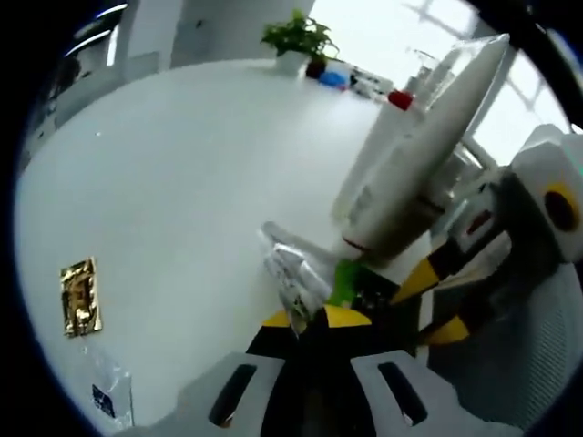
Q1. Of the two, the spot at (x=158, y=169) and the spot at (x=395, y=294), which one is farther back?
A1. The spot at (x=158, y=169).

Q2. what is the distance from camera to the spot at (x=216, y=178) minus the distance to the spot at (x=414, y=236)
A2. ~5.3 centimeters.

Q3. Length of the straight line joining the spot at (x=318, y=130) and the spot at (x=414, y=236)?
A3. ~26.2 centimeters.

